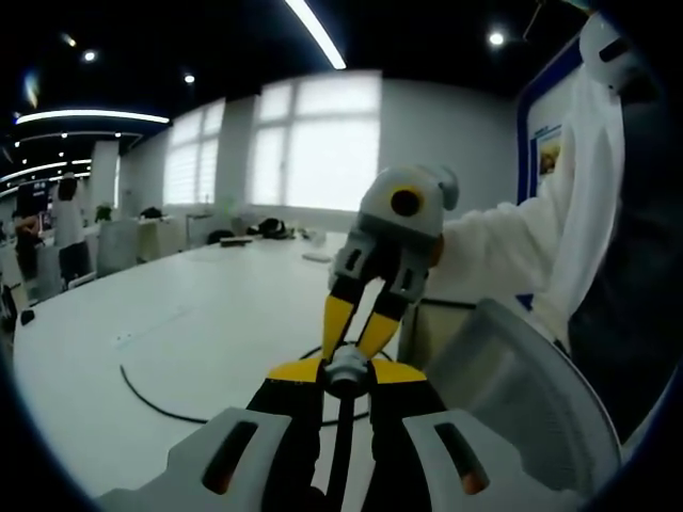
Input: The surface at (x=369, y=100) is how far from the camera?
A) 322 cm B) 208 cm
Output: B)
Input: I want to know how far the surface at (x=510, y=399) is from the camera.
A) 15 cm B) 9 cm
Output: A)
Input: How far away from the viewer does the surface at (x=478, y=257) sit?
A) 13 cm B) 19 cm C) 27 cm D) 10 cm
Output: C)
Input: Is the surface at (x=360, y=100) at a shallower depth than the surface at (x=180, y=245)?
A) Yes B) No
Output: A)
Input: From this vantage point, how far off is the surface at (x=392, y=207)?
A) 9 cm B) 19 cm
Output: B)
Input: Give me the depth of the surface at (x=203, y=331).
A) 22 cm B) 46 cm C) 32 cm D) 16 cm
Output: B)
Input: what is distance between the surface at (x=392, y=207) and the surface at (x=203, y=331)
A) 89 cm B) 52 cm
Output: B)
